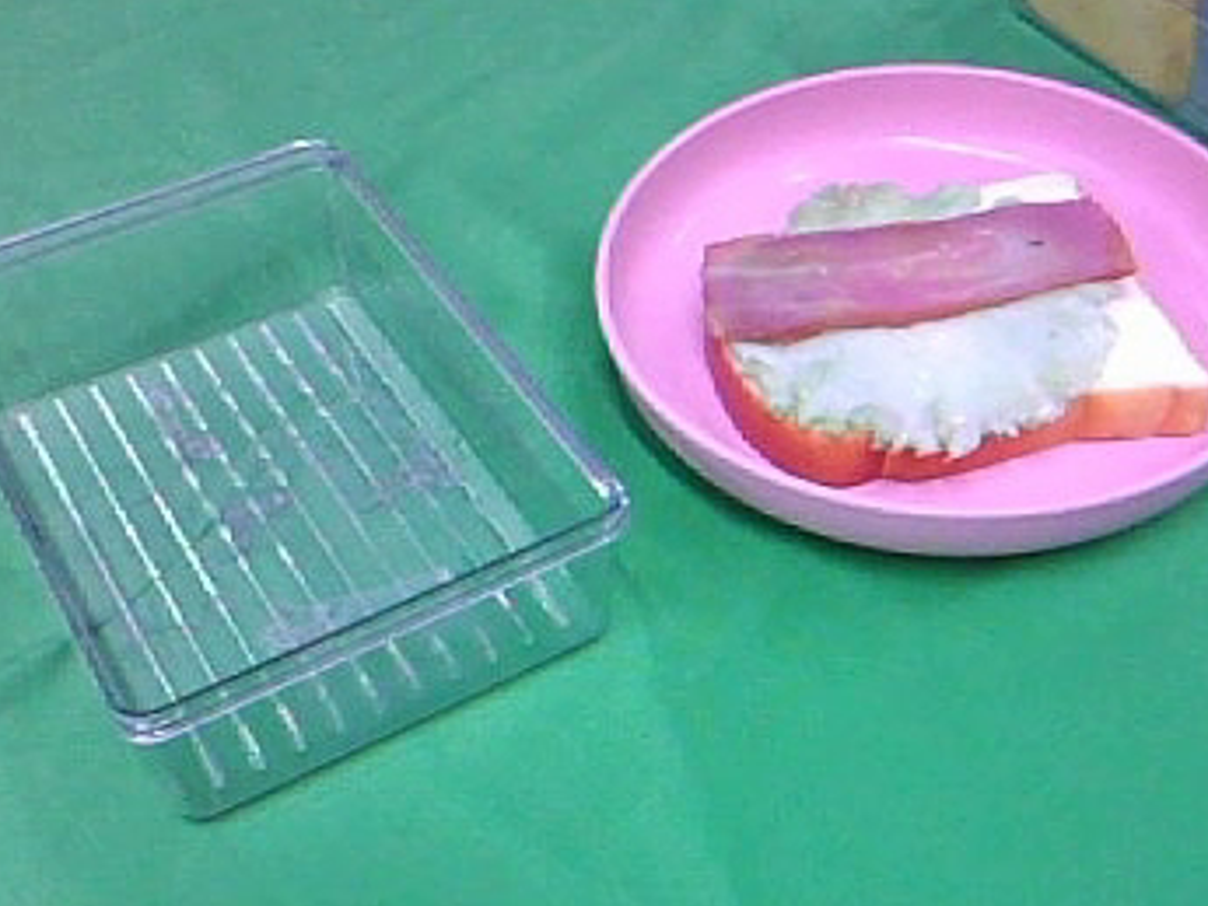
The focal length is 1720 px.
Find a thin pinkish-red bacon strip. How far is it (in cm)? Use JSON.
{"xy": [775, 288], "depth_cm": 51.6}
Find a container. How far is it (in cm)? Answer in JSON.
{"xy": [309, 508], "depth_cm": 49.9}
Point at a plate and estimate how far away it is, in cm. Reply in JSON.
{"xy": [915, 124], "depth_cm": 58.5}
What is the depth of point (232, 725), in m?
0.413
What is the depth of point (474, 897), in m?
0.413
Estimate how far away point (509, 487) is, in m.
0.495
